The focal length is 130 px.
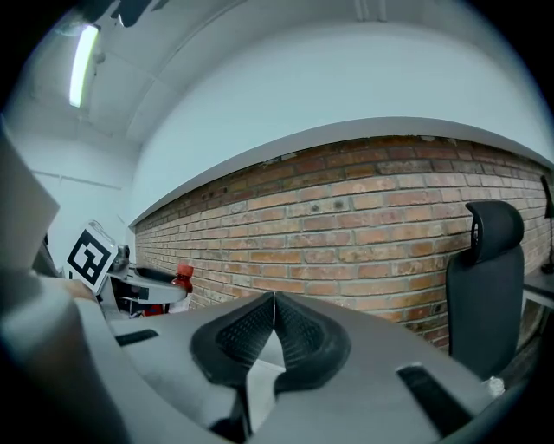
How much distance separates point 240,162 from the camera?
50.4 centimetres

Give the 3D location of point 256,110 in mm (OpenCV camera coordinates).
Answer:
(-82, -447, 419)

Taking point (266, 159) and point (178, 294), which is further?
point (266, 159)

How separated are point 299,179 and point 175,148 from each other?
2.947ft

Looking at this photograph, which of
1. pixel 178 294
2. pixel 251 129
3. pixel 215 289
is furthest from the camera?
pixel 215 289

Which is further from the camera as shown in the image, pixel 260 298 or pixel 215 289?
pixel 215 289

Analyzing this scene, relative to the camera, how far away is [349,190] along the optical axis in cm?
41.0

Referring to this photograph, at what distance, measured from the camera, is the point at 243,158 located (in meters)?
0.475

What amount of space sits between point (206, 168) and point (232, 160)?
134mm

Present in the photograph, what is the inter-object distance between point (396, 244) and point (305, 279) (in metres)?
0.333

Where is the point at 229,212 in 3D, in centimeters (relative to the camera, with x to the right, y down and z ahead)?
(-23.4, -5.3, 62.2)

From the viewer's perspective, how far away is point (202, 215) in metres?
0.717

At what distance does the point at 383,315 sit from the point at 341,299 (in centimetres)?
16.7

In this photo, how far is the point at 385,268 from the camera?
0.342 m

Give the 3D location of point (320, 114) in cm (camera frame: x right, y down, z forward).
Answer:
(13.3, -33.4, 32.3)

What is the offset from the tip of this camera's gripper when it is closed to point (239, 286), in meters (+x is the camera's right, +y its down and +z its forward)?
(-0.172, 0.243, 0.463)

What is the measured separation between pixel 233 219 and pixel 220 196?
16.6cm

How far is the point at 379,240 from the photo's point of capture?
35.9 cm

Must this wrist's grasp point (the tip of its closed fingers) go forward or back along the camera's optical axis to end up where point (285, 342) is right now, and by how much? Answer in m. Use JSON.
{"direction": "back", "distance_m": 0.021}

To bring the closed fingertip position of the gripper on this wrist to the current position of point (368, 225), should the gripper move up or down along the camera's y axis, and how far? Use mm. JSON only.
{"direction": "up", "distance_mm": 46}

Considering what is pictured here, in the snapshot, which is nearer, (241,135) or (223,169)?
(241,135)

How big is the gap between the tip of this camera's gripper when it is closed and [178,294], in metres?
0.154

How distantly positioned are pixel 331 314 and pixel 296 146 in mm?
487

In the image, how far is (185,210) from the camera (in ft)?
2.654

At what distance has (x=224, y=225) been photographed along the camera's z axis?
0.631 m

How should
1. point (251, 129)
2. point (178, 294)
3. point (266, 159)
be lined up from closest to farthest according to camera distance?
point (178, 294), point (251, 129), point (266, 159)

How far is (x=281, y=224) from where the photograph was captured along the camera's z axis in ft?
1.656
